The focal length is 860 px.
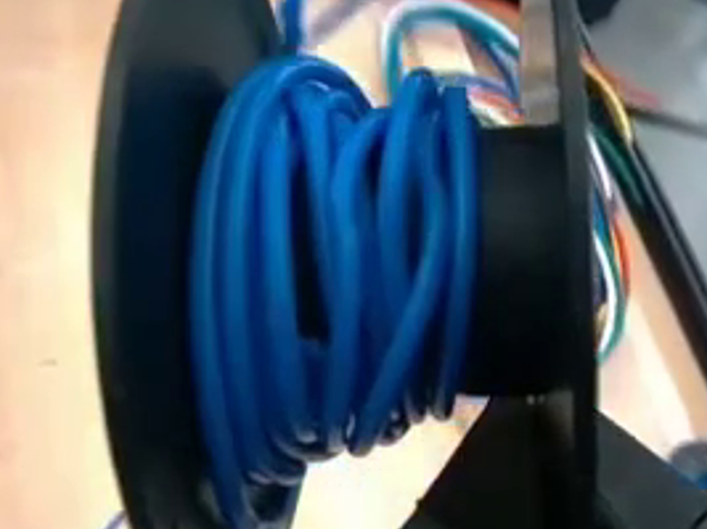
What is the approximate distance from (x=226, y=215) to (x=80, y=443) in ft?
0.842

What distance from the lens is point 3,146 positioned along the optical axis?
1.259 feet

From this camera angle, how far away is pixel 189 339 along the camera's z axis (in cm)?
9.5

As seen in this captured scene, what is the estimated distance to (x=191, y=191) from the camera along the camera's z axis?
9.9 cm

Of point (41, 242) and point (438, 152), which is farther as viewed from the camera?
point (41, 242)

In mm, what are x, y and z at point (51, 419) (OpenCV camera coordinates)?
(-109, 57, 327)

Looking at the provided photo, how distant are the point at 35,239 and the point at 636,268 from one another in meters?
0.359

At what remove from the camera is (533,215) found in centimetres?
9.2

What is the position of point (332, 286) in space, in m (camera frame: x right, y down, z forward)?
(-0.002, 0.002, 0.094)

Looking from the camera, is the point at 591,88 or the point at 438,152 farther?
the point at 591,88

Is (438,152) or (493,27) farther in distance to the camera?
(493,27)

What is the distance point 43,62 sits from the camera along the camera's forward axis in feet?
1.375

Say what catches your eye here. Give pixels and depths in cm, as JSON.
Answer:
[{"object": "black spool", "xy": [493, 210], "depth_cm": 9.3}]

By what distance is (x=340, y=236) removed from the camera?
0.310 feet

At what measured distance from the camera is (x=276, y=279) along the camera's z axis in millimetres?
94

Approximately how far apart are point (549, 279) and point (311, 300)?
27 millimetres

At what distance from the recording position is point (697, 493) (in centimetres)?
7.0

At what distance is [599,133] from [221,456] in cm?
55.3
